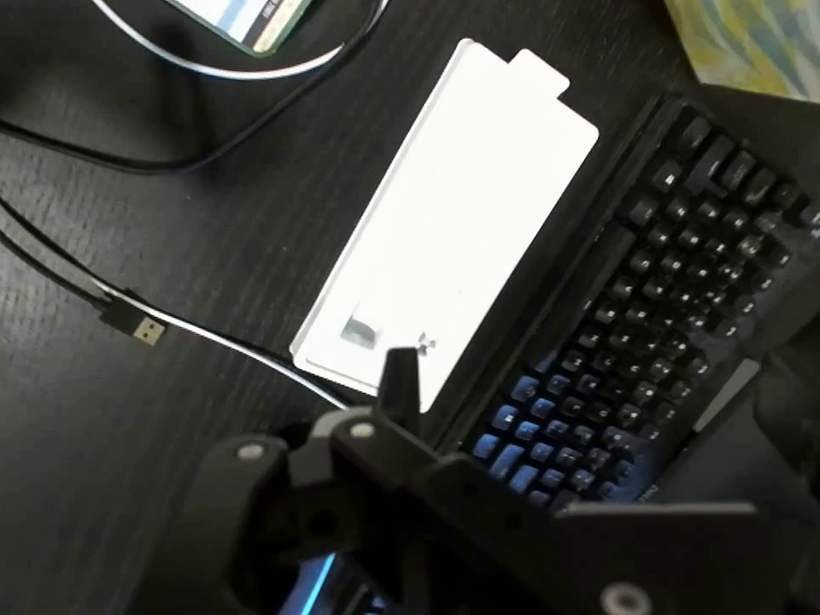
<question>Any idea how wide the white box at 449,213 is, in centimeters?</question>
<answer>9.8 cm, roughly.</answer>
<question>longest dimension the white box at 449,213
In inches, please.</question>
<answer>Approximately 8.9 in.</answer>
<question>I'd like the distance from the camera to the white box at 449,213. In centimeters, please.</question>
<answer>The camera is 37.1 cm from the white box at 449,213.</answer>
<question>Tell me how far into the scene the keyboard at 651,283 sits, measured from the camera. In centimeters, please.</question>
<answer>39.4 cm.</answer>
